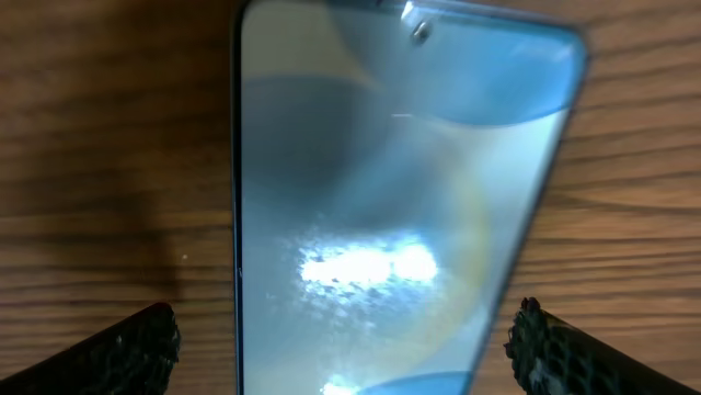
need to line up on the phone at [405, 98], how much each way
(A) right by 0.014 metres, down by 0.057 metres
(B) right by 0.014 metres, up by 0.057 metres
Answer: (B) right by 0.014 metres, up by 0.057 metres
Still short of the phone after the jaws advance 0.03 metres straight ahead?
(A) No
(B) Yes
Answer: (A) No
